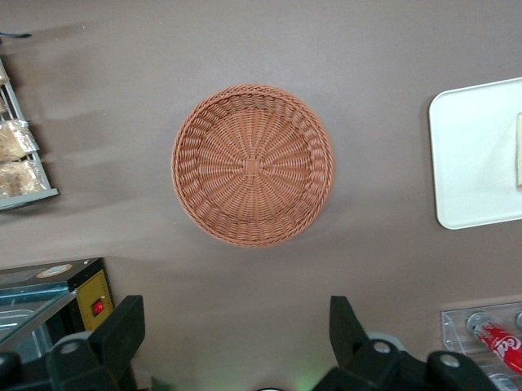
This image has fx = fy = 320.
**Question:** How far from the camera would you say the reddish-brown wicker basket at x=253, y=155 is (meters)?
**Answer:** 0.606 m.

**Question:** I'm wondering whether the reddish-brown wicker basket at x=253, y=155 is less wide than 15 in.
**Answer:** Yes.

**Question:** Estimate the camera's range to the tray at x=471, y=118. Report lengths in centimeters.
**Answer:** 58.4 cm.

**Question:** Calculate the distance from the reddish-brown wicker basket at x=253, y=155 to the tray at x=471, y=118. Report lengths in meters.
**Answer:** 0.413 m.

